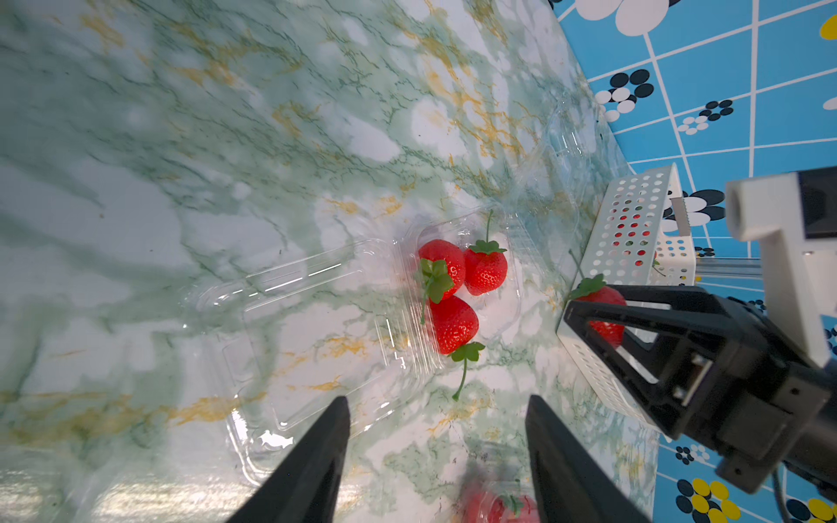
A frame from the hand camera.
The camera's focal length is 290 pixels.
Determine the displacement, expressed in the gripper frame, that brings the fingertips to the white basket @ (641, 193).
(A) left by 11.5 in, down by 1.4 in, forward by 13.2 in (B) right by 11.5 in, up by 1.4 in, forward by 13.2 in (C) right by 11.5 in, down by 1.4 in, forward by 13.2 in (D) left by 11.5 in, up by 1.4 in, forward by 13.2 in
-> C
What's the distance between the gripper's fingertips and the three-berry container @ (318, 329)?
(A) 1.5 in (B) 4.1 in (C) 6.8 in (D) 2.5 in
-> B
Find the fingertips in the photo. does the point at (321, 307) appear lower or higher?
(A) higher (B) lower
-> A
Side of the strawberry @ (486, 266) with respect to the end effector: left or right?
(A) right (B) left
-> A
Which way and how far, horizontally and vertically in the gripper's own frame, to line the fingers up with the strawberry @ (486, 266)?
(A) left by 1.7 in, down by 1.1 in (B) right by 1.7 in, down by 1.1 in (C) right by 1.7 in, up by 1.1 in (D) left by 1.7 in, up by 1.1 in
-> B
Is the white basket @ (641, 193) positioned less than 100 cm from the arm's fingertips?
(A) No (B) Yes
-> B
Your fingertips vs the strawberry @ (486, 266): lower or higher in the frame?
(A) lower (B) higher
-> A
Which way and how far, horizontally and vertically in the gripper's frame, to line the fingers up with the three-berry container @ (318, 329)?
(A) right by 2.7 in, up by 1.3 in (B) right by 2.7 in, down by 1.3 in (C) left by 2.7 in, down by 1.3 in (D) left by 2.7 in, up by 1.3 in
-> C
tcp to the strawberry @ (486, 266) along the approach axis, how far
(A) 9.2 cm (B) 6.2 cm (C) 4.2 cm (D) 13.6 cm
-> D
